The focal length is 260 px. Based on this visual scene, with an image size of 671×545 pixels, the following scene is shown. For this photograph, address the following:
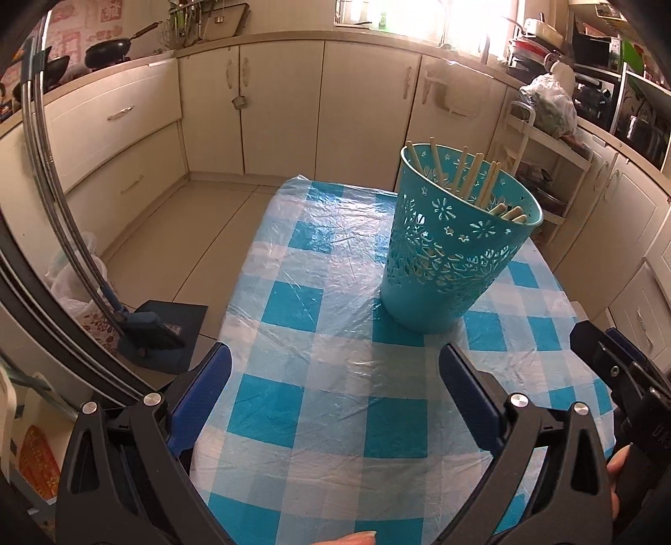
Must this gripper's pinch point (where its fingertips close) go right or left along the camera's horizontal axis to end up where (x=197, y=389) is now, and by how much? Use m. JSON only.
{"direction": "left", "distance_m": 0.049}

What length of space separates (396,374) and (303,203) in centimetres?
28.0

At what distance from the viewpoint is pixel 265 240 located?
0.32 metres

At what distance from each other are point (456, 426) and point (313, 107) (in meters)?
1.11

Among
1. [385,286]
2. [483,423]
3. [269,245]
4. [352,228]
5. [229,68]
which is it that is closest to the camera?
[483,423]

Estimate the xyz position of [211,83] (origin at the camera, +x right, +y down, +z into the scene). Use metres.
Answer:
(-0.547, -0.849, 0.832)

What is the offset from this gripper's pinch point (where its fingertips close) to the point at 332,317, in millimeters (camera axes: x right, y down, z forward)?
(-1, 10, 128)

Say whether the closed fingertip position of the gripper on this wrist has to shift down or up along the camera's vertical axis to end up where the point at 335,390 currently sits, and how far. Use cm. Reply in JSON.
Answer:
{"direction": "down", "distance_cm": 6.6}

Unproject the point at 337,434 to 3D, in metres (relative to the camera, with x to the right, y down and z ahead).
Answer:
(0.003, 0.130, 0.177)

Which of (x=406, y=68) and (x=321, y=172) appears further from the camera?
(x=321, y=172)

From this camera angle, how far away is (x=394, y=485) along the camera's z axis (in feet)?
0.48

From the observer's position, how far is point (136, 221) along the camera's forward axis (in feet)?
3.03

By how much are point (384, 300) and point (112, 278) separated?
1060 millimetres

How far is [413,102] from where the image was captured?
80.9 cm

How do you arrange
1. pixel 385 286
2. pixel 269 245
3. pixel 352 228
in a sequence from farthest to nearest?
1. pixel 352 228
2. pixel 269 245
3. pixel 385 286

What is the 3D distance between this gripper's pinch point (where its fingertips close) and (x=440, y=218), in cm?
10.5

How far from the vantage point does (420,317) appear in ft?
0.78

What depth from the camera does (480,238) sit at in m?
0.15

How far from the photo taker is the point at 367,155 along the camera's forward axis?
1023mm

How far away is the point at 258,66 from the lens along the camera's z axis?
2.550 feet

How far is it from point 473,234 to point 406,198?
0.196 feet

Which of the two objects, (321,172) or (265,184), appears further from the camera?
(265,184)

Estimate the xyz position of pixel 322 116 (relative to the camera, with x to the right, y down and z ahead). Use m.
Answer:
(-0.045, -0.644, 0.929)

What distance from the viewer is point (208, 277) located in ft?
2.69

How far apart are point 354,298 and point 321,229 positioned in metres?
0.12

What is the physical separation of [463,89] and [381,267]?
78.9cm
